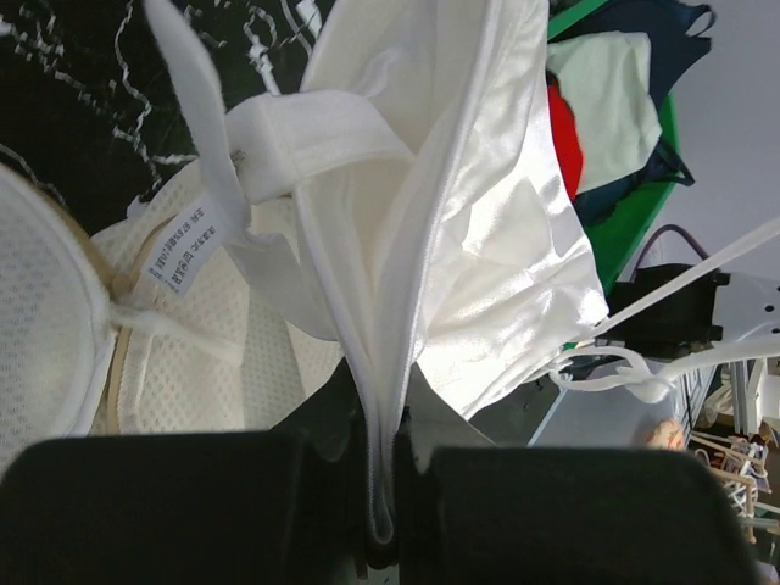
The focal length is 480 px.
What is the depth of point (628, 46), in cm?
41.9
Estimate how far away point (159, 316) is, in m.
0.192
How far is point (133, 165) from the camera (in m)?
0.218
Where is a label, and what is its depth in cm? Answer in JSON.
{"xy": [193, 234], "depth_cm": 11.0}
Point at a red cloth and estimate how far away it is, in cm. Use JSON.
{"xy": [562, 118], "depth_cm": 39.0}
